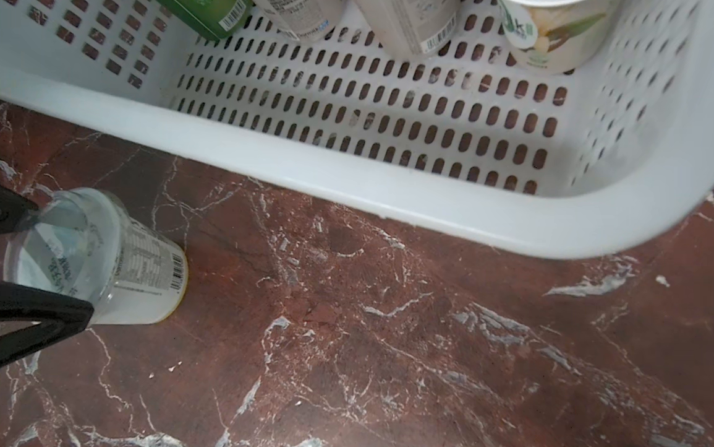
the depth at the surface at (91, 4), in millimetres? 288 millimetres
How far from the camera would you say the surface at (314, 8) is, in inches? 10.1 inches
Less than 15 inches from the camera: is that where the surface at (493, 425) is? yes
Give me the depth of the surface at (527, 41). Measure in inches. 7.6 inches
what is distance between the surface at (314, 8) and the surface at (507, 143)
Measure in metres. 0.132 metres
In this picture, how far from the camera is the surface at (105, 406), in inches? 10.4 inches
